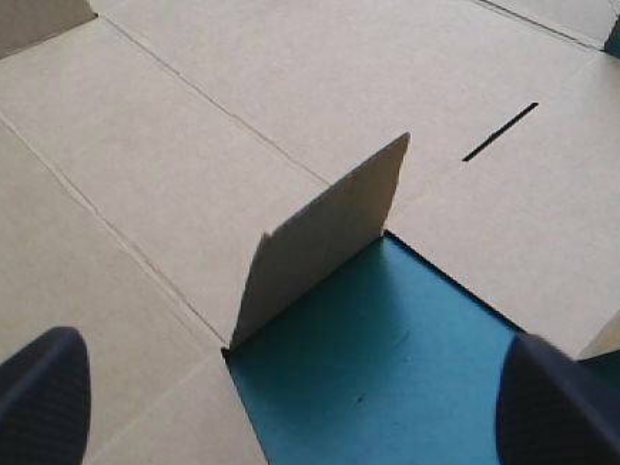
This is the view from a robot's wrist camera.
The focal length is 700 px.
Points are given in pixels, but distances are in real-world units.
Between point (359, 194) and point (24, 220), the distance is 7.6 inches.
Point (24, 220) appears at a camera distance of 14.6 inches.
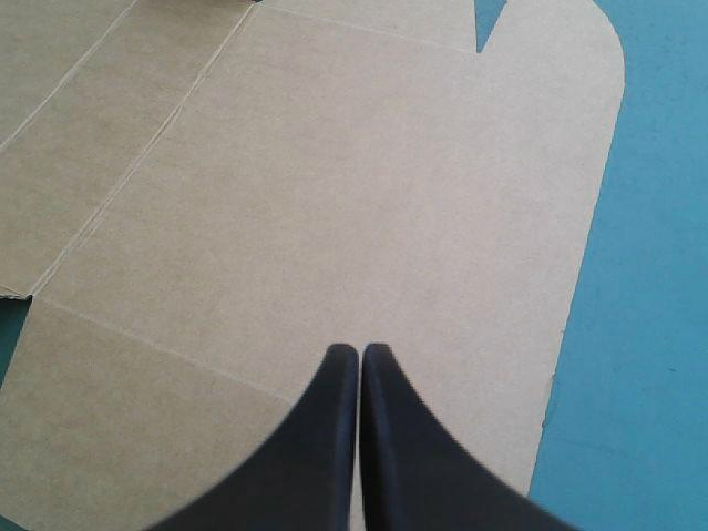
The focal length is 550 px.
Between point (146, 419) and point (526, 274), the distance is 8.4 inches.
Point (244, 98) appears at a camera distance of 14.9 inches.
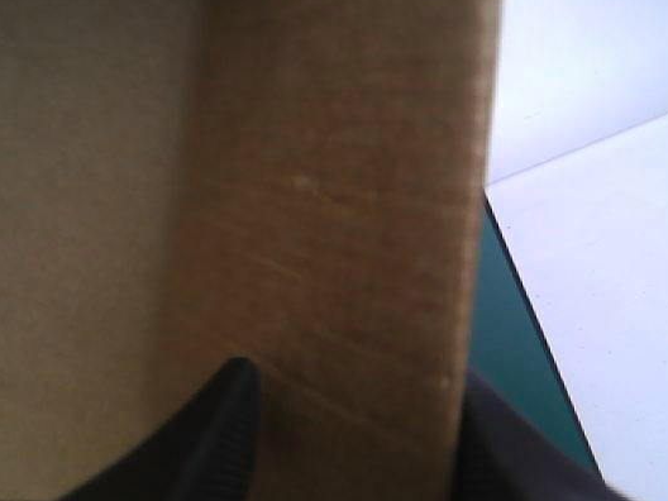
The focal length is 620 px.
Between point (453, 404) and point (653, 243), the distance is 10.5 inches.
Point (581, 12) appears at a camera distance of 12.9 inches.
